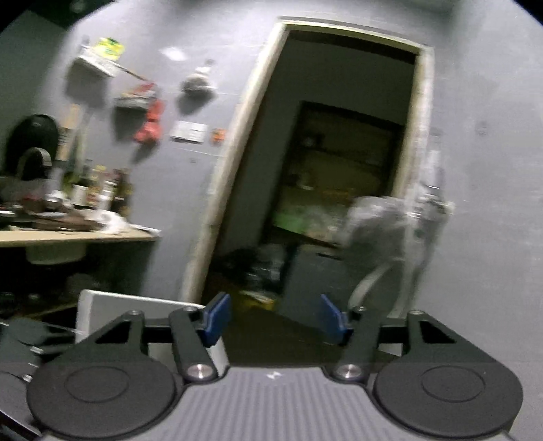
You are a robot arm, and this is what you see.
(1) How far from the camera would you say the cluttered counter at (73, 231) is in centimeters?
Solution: About 72.7 cm from the camera.
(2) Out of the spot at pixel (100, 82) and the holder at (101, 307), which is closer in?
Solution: The holder at (101, 307) is the nearer one.
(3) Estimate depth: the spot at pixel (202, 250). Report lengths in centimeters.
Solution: The camera is 104.9 cm from the spot at pixel (202, 250).
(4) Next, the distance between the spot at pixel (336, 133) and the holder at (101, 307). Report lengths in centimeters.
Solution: Around 231.0 cm, point to point.
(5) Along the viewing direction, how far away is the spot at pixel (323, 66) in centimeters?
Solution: I'd estimate 188.0 cm.
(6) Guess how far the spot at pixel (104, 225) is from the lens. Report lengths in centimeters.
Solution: I'd estimate 87.9 cm.
